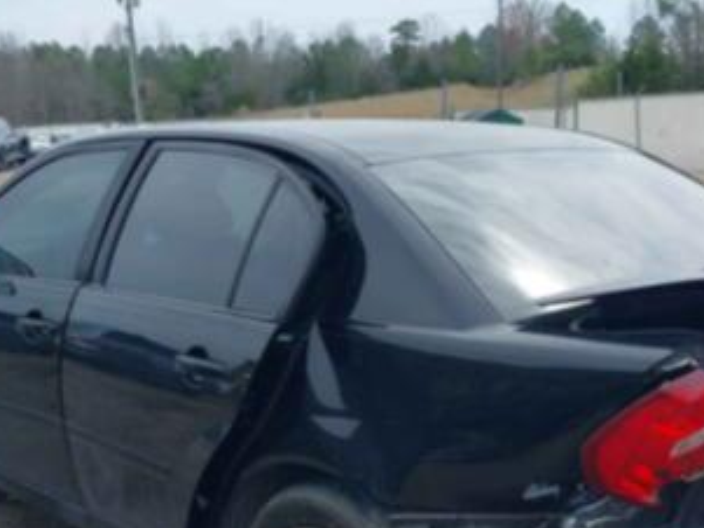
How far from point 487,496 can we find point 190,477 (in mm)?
1046

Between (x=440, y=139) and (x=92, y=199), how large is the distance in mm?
1253

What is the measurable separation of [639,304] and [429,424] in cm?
57

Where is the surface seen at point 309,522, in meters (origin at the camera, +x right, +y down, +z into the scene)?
(-0.11, 0.67, 2.85)

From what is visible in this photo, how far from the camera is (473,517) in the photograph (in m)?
2.56

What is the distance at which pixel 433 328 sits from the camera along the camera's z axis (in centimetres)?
269

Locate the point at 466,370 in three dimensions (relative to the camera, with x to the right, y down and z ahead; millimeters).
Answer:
(267, 248, 2576)

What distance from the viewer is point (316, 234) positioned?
309cm

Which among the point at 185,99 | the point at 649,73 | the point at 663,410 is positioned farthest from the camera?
the point at 185,99

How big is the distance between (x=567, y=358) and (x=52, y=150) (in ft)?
8.47

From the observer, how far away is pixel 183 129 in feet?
12.4

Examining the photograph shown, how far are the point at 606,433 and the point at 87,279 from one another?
6.72ft

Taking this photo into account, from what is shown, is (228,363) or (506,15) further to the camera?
(506,15)

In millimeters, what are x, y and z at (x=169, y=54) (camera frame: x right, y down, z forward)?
(-12869, -14723, 82155)

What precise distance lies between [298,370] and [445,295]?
18.3 inches

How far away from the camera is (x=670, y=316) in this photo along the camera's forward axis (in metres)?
2.52

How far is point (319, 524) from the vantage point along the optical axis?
2.82 m

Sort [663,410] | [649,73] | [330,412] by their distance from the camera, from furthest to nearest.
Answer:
[649,73] → [330,412] → [663,410]

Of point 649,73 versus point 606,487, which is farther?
point 649,73

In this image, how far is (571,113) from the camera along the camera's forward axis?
3820 centimetres

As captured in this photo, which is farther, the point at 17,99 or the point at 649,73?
the point at 17,99

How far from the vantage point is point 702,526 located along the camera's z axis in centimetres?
245

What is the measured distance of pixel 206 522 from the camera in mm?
3282
